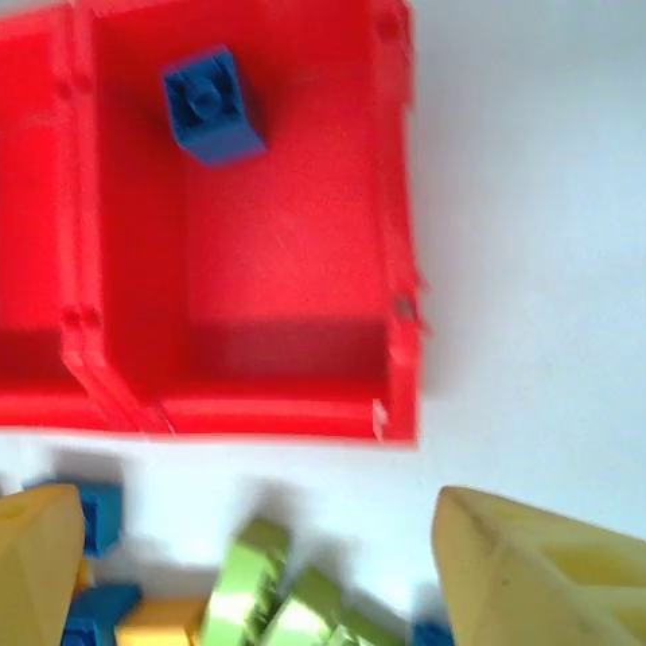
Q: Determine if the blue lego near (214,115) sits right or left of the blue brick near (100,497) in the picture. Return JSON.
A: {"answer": "right"}
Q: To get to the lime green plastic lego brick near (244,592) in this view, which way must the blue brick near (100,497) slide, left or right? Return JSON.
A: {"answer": "right"}
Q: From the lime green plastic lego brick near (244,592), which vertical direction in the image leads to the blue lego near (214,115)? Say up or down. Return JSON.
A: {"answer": "up"}
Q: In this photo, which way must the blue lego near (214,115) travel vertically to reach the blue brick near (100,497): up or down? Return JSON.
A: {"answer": "down"}
